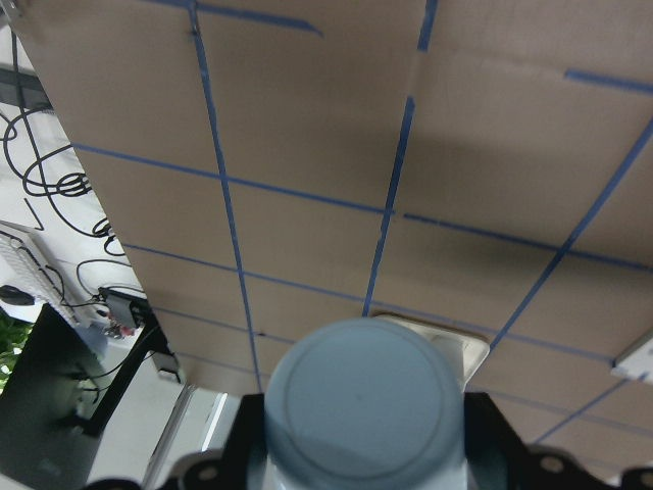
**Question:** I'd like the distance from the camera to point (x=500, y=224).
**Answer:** 0.623 meters

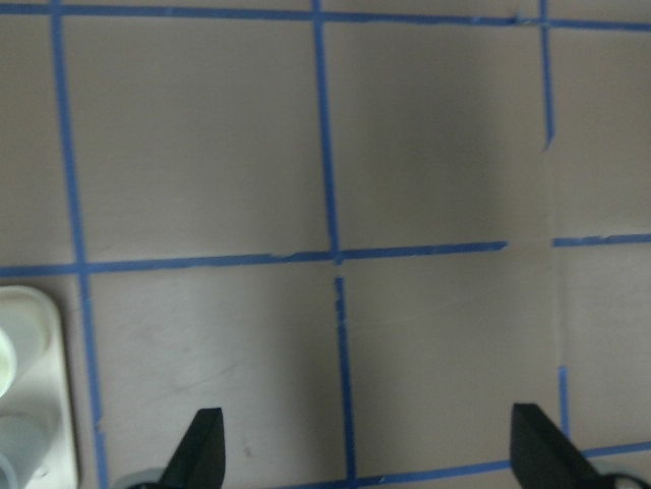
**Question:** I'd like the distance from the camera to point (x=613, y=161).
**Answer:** 0.520 meters

